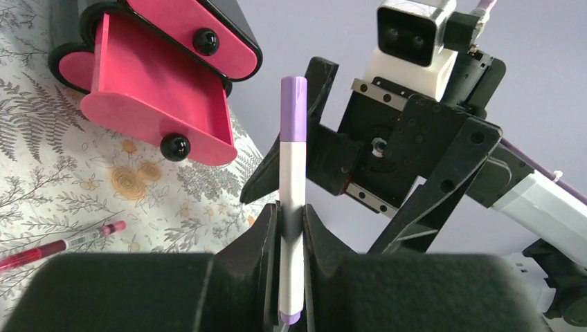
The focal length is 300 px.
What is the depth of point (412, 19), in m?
0.181
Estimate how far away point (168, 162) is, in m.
0.409
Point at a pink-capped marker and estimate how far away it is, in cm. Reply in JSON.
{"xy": [294, 83], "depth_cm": 13.8}
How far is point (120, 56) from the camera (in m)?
0.326
